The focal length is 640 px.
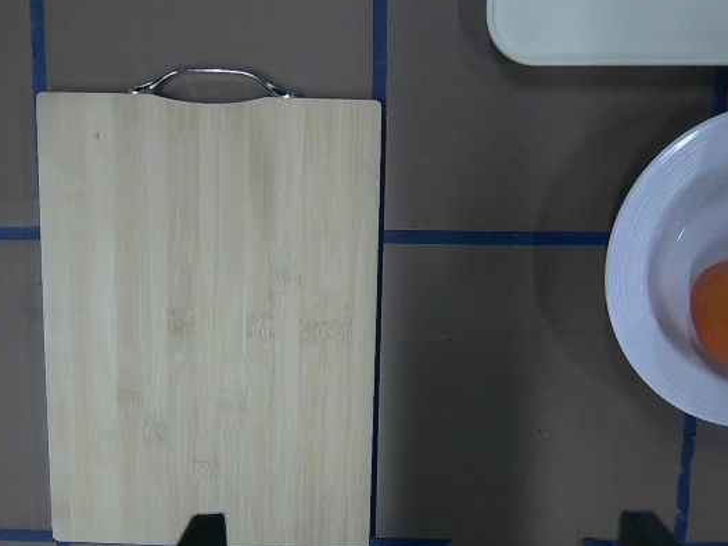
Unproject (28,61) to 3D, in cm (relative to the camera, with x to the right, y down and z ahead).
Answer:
(-23.9, -15.1, 46.6)

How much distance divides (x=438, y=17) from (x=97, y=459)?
41.1cm

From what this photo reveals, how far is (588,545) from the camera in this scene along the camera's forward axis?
494mm

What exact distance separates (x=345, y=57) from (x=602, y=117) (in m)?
0.187

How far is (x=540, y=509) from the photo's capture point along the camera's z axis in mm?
491

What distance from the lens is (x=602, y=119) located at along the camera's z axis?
463 mm

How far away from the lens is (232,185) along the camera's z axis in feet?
1.510

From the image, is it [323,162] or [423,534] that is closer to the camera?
[323,162]

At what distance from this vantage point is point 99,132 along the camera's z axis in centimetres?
46.0

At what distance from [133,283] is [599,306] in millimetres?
344

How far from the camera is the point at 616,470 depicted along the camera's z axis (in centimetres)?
48.8

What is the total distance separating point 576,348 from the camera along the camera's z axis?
480 mm

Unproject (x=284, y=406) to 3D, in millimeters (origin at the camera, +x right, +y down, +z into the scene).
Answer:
(-59, 100, 477)

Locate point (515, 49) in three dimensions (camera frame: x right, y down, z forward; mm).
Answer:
(105, -156, 455)

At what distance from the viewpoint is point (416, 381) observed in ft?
1.585

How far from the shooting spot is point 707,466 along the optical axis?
487 mm

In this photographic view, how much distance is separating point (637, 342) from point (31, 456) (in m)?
0.462

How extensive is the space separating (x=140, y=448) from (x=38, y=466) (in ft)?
0.284

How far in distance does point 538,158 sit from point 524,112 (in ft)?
0.111

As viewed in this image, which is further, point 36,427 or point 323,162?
point 36,427
